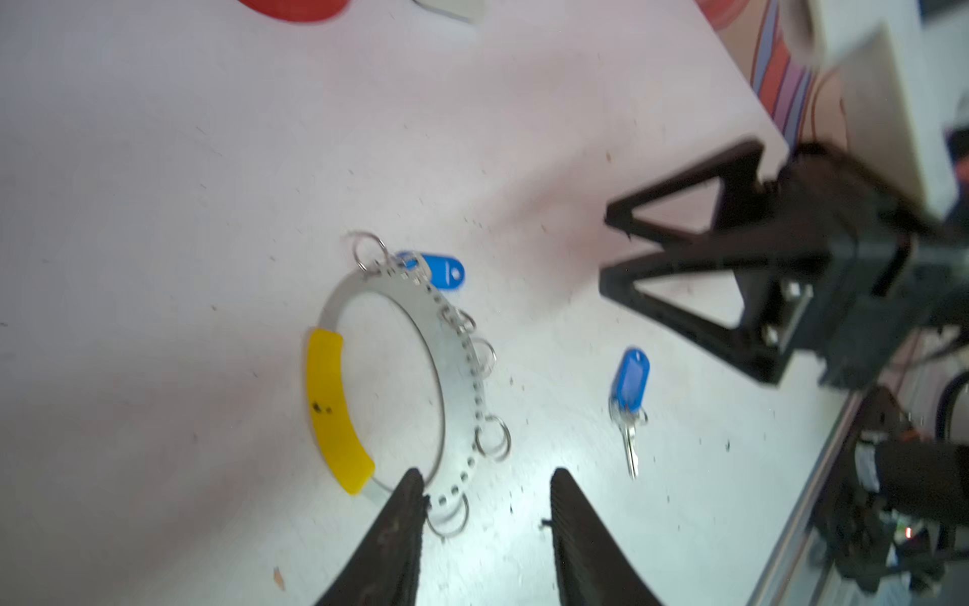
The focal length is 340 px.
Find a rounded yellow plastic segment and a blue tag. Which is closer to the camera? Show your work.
Rounded yellow plastic segment: at (348, 459), depth ≈ 17.7 cm
Blue tag: at (634, 367), depth ≈ 25.7 cm
Depths: 17.7 < 25.7
Answer: rounded yellow plastic segment
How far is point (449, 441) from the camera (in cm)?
19.8
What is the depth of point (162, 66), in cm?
19.7
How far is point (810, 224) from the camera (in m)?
0.116
